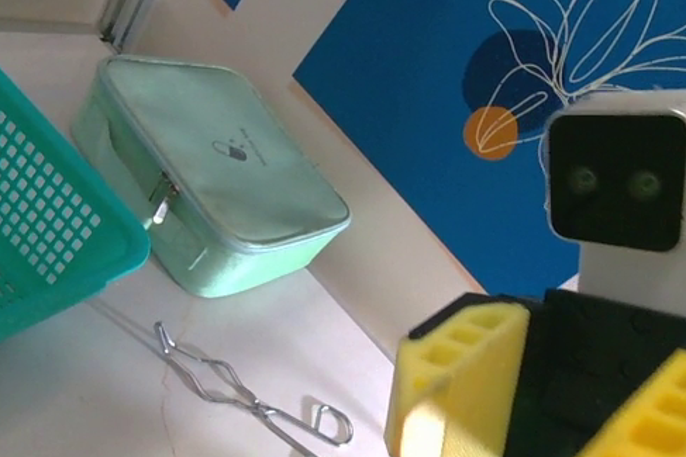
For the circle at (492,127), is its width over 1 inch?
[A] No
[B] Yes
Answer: [B] Yes
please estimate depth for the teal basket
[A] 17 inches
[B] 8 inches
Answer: [A] 17 inches
